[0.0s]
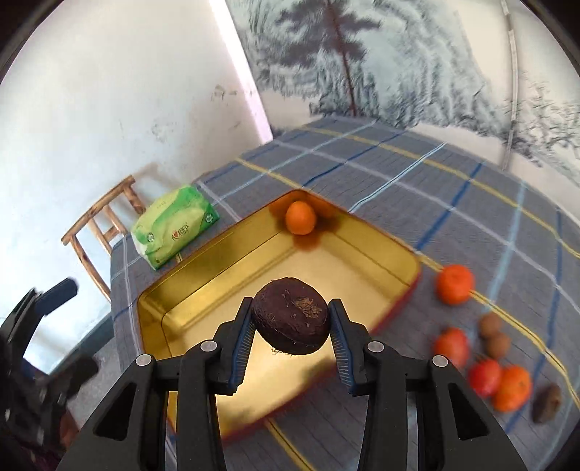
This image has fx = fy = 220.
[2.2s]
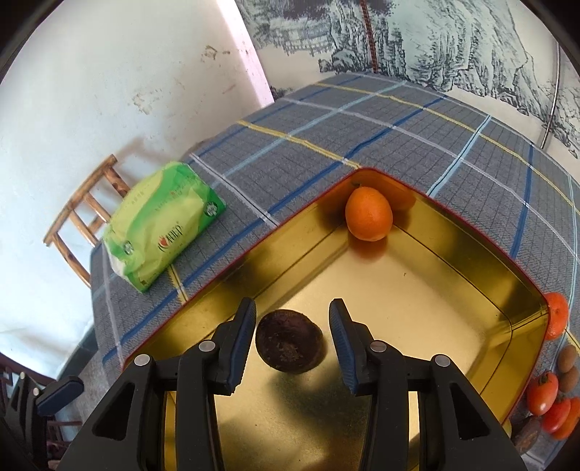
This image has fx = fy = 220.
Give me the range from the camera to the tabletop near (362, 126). 0.269 m
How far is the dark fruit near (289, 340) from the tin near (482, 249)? 0.131 m
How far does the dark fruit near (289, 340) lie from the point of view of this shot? 0.116 m
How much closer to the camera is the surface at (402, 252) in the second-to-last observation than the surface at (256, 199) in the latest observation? 0.057 m
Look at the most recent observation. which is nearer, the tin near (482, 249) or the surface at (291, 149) The tin near (482, 249)
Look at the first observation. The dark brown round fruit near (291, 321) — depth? 0.099 m
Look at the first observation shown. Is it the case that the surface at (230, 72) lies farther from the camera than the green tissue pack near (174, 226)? Yes
